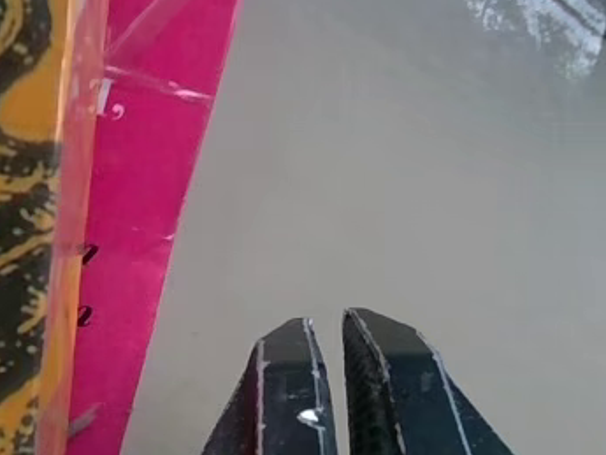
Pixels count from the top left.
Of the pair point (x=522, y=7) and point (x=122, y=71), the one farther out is point (x=522, y=7).
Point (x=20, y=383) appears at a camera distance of 5.8 centimeters.
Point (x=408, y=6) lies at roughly 15.0 centimeters from the camera.
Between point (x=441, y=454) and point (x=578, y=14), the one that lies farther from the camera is point (x=578, y=14).
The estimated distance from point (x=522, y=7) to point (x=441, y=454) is 12.8 centimeters.
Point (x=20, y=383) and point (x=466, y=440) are 4.2 centimeters apart.
